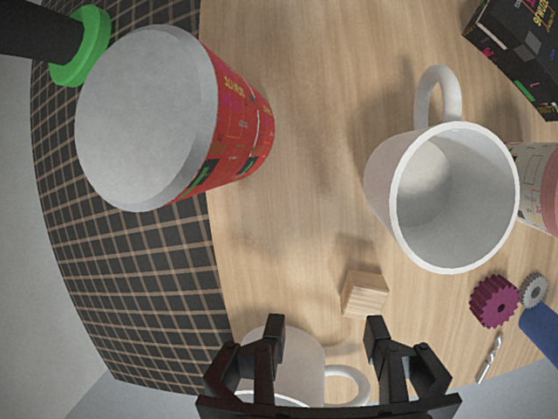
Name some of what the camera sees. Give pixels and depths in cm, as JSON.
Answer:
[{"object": "block", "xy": [363, 294], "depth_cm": 16.8}, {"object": "mug", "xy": [303, 373], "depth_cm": 16.6}, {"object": "can", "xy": [167, 120], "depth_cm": 8.0}, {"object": "gear", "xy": [492, 298], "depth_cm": 15.5}]

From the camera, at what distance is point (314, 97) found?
0.173m

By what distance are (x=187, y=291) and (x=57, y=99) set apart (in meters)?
0.265

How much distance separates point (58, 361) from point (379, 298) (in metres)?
0.436

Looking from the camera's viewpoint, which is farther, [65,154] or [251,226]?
[65,154]

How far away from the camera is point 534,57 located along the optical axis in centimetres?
9.5

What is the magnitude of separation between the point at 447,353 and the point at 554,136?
234 mm

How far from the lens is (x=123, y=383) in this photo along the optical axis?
4.990 ft

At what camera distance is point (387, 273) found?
19.0 cm

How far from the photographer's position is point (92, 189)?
0.736ft

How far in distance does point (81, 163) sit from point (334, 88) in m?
0.159

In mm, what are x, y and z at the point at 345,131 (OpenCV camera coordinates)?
(46, -54, 174)

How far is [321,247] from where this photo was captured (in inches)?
7.66

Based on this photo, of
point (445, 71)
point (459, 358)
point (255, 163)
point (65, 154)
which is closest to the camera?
point (445, 71)

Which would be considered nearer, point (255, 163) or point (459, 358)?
point (255, 163)

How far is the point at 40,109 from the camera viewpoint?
0.222m

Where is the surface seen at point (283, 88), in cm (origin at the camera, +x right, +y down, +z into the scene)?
(0.2, -8.6, 17.5)

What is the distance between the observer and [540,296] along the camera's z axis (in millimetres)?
157
